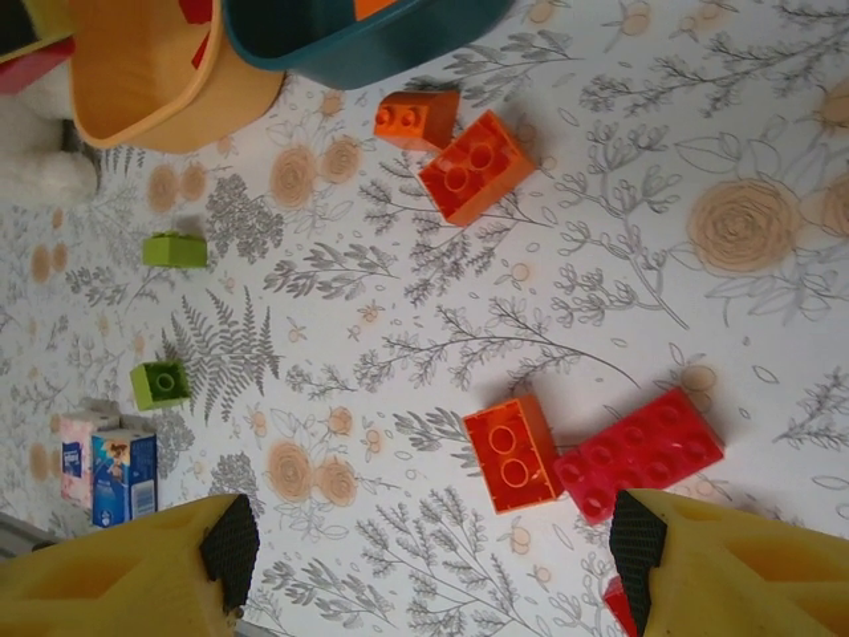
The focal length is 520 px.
If the image were rotated 180 degrees, which side of the small orange plastic brick at (x=414, y=120) would the red plastic brick at (x=665, y=443) be on, right or left? left
A horizontal line sweeps up the photo from the bottom edge. Which of the small orange plastic brick at (x=414, y=120) or the red plastic brick at (x=665, y=443) does it touch first? the red plastic brick
If the camera turned away from the dark teal bowl at (x=263, y=29) by mistake, from which edge of the view would the dark teal bowl at (x=263, y=29) leave, right or left? left
If y counts upward from the bottom of the image, does min(y of the small orange plastic brick at (x=414, y=120), y of the orange lego at (x=508, y=434)) equal the y of the small orange plastic brick at (x=414, y=120)? no
